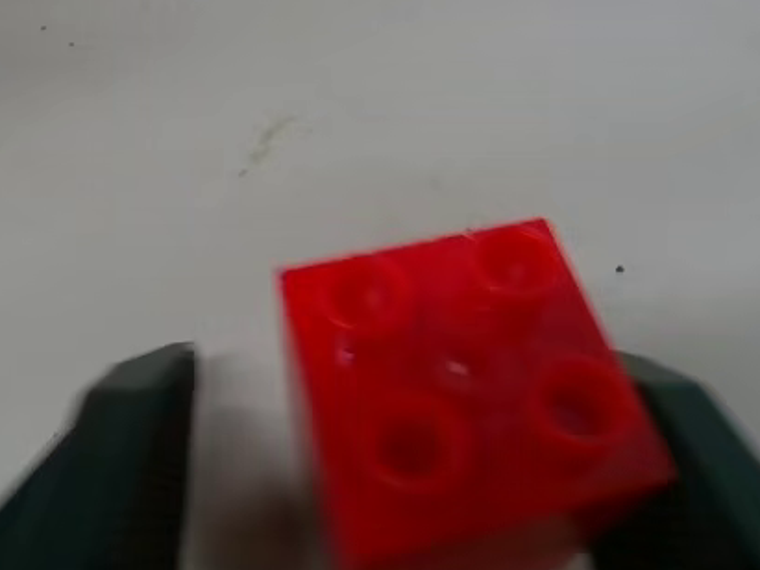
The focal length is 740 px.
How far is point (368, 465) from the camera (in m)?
0.07
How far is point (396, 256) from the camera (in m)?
0.07
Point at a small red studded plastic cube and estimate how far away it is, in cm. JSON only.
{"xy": [483, 433], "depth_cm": 6.9}
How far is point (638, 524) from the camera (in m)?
0.08
